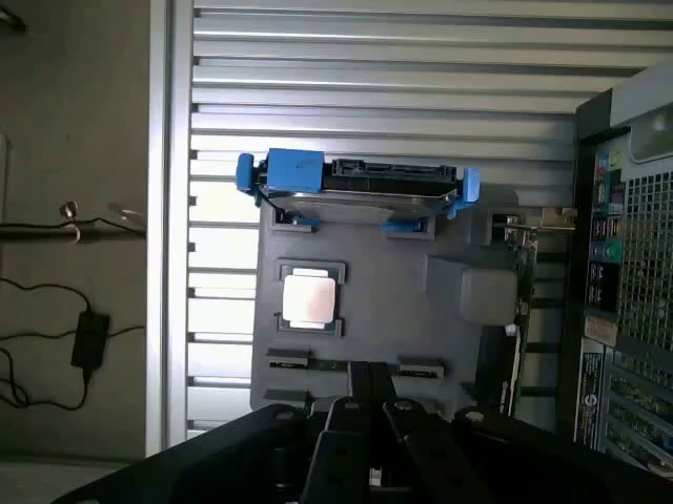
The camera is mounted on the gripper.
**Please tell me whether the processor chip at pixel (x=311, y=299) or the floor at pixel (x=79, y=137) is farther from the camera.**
The floor.

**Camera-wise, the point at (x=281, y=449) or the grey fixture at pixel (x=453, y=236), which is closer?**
The point at (x=281, y=449).

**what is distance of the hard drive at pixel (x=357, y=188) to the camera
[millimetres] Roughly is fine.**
201 mm.

